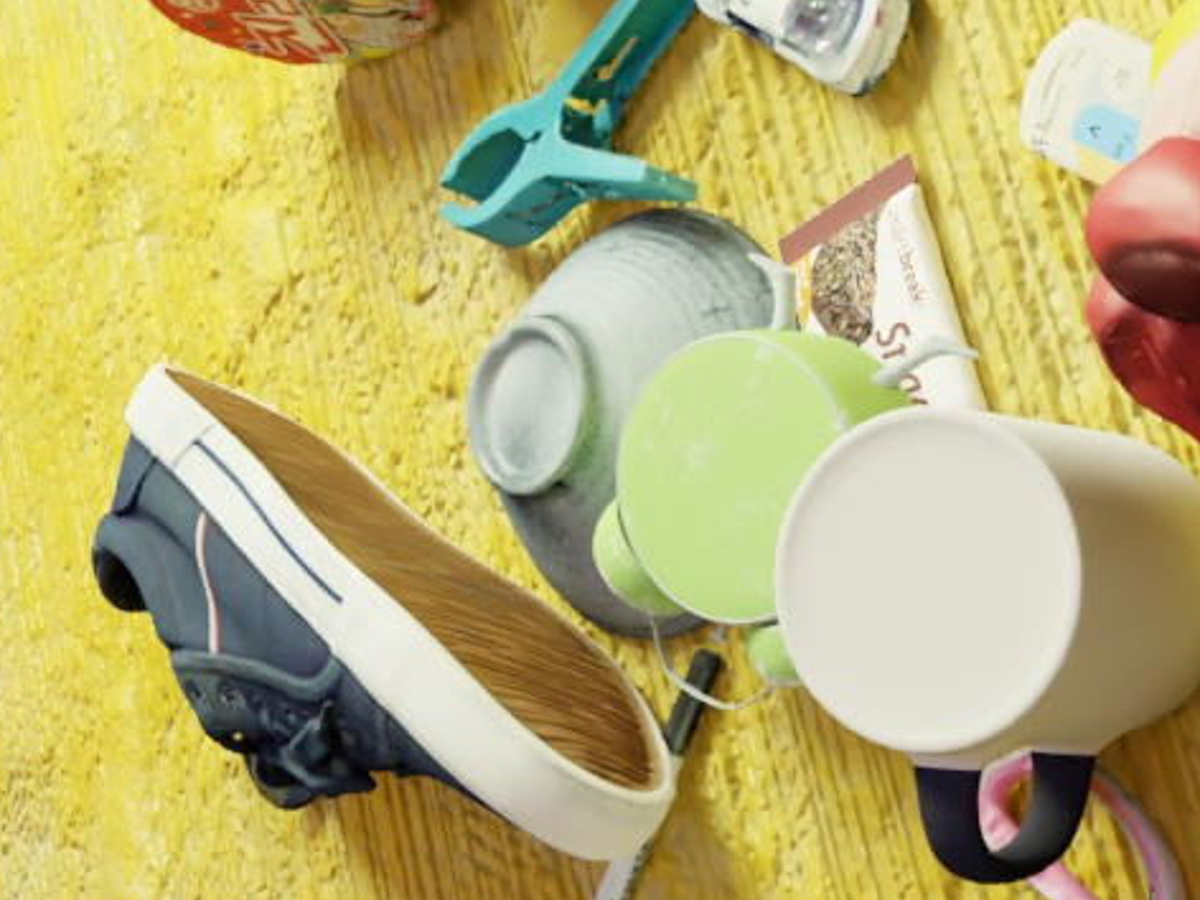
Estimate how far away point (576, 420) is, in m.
0.685
